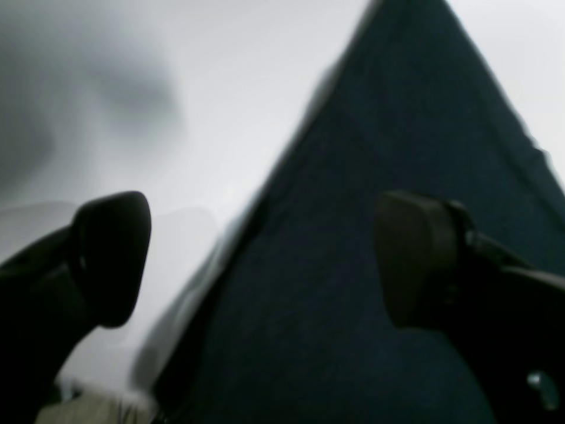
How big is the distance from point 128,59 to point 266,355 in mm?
183

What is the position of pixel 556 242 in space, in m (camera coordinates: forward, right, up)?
(0.332, 0.276, -0.031)

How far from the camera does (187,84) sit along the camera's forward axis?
0.18 meters

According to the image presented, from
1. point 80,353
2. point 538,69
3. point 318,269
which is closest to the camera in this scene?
point 80,353

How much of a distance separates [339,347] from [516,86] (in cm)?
28.7

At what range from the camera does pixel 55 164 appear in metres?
0.15

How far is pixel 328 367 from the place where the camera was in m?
0.21

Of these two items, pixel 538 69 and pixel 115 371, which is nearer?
pixel 115 371

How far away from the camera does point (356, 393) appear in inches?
8.72

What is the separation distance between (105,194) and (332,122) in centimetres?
14.6

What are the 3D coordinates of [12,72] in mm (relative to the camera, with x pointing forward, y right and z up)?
(142, -126, 65)

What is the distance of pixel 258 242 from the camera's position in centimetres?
19.2

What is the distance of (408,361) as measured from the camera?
24.2 cm

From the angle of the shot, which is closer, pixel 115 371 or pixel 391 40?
pixel 115 371

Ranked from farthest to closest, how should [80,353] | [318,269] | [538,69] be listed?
1. [538,69]
2. [318,269]
3. [80,353]

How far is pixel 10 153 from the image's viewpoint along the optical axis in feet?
0.46

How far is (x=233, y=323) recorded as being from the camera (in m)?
0.18

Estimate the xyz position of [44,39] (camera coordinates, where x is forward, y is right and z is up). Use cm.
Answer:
(14.8, -11.5, 8.3)

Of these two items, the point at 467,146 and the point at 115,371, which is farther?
the point at 467,146

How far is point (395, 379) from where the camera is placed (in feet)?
0.78

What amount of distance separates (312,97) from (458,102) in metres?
0.14

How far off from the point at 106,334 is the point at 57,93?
122 millimetres

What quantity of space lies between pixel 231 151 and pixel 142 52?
0.228ft
